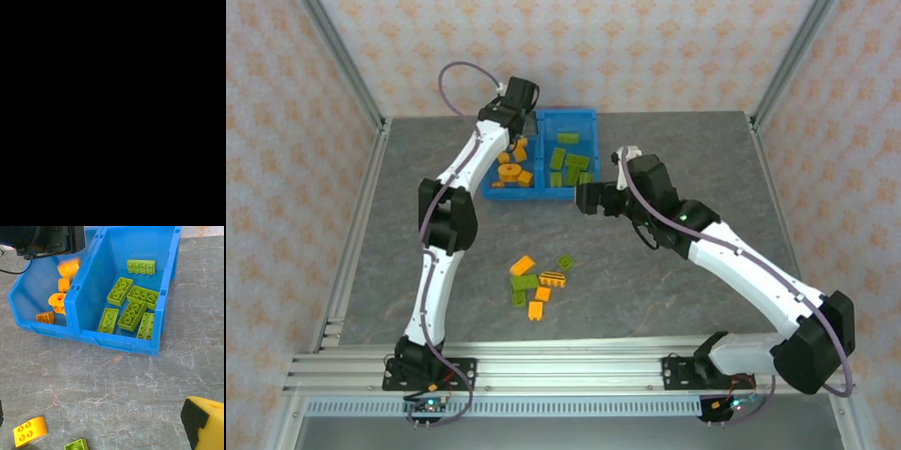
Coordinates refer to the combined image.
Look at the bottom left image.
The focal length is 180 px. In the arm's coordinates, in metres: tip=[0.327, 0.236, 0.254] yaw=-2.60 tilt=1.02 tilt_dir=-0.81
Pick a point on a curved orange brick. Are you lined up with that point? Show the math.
Curved orange brick: at (29, 431)
Where the gripper would land if it went straight down: (140, 430)
Error right in the picture ≈ -0.190 m
Error up in the picture ≈ 0.000 m
Picture right, in the arm's axes = (cos(yaw), sin(yaw)) = (cos(-2.60), sin(-2.60)) = (-0.857, -0.516)
Picture up, in the arm's axes = (-sin(yaw), cos(yaw)) = (0.516, -0.857)
Move = error right × picture right + error up × picture up = -0.190 × (-0.857, -0.516) + 0.000 × (0.516, -0.857) = (0.163, 0.098) m
Goal = tip + move = (0.327, 0.236) + (0.163, 0.098) = (0.490, 0.334) m
Length of the move = √(0.163² + 0.098²) = 0.190 m
Lined up (within 0.02 m)? 0.190 ≥ 0.02, so no
